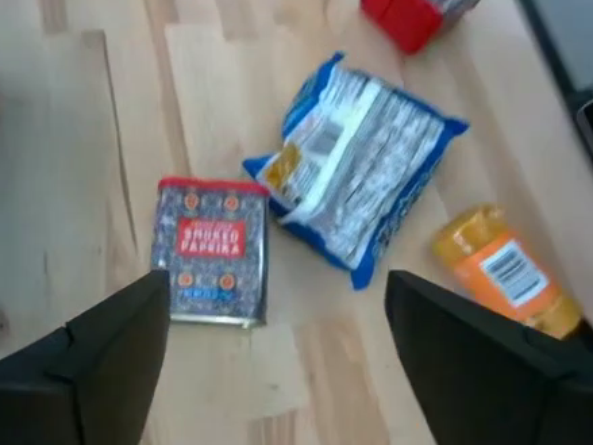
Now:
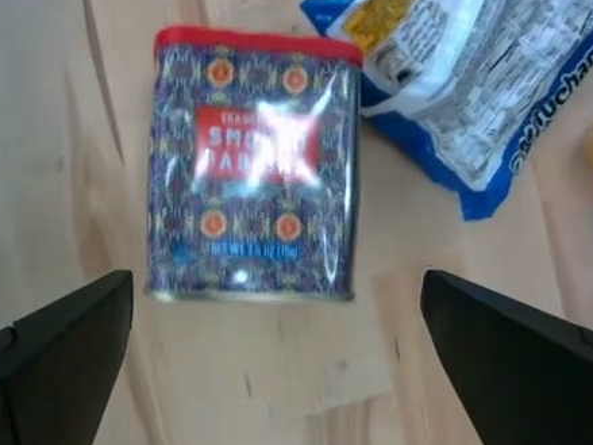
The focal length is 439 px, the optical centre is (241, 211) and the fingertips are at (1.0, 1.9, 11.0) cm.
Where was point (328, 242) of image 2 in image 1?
[249, 290]
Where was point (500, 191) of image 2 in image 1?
[368, 268]
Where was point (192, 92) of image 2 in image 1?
[177, 211]
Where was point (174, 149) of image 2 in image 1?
[166, 240]
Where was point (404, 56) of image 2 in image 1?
[296, 190]
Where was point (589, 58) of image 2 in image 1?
[416, 190]
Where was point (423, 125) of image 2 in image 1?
[314, 228]
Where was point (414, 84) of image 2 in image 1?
[301, 205]
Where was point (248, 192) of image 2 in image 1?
[205, 262]
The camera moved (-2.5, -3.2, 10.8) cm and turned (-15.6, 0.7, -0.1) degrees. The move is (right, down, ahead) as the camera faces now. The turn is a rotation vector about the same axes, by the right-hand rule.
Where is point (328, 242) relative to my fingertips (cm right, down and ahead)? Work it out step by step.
Same point in image 1: (249, 290)
Lens distortion: small
Corrected for the turn = (249, 290) rotated by (15.6, -0.7, 0.1) degrees = (244, 170)
Parallax in x = 244 − 328 = -84 px
Pixels from centre = 244 − 241 = 3 px
Depth = (focal length × move right − pixels from centre × move ahead) ÷ parallax = (439 × (-2.5) − 3 × 10.8) ÷ (-84) = (-1097.5 − 32.4) ÷ (-84) = -1129.9 ÷ (-84) = 13.5 cm
Right of the camera = (x − centre x) × depth ÷ focal length = (328 − 241) × 13.5 ÷ 439 = 2.7 cm
Down from the camera = (y − centre y) × depth ÷ focal length = (242 − 211) × 13.5 ÷ 439 = 1.0 cm
Offset = (right, down, depth) − fingertips = (2.7, 1.0, 13.5) − (1.0, 1.9, 11.0) = (1.7, -0.9, 2.5) cm
Would closing now pinch that exact spot? no
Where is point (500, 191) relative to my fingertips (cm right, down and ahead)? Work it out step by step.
Same point in image 1: (368, 268)
Lens distortion: small
Corrected for the turn = (368, 268) rotated by (15.6, -0.7, 0.1) degrees = (362, 148)
Parallax in x = 362 − 500 = -138 px
Pixels from centre = 362 − 241 = 121 px
Depth = (focal length × move right − pixels from centre × move ahead) ÷ parallax = (439 × (-2.5) − 121 × 10.8) ÷ (-138) = (-1097.5 − 1306.8) ÷ (-138) = -2404.3 ÷ (-138) = 17.4 cm
Right of the camera = (x − centre x) × depth ÷ focal length = (500 − 241) × 17.4 ÷ 439 = 10.3 cm
Down from the camera = (y − centre y) × depth ÷ focal length = (191 − 211) × 17.4 ÷ 439 = -0.8 cm
Offset = (right, down, depth) − fingertips = (10.3, -0.8, 17.4) − (1.0, 1.9, 11.0) = (9.3, -2.7, 6.4) cm
Would closing now pinch that exact spot? no
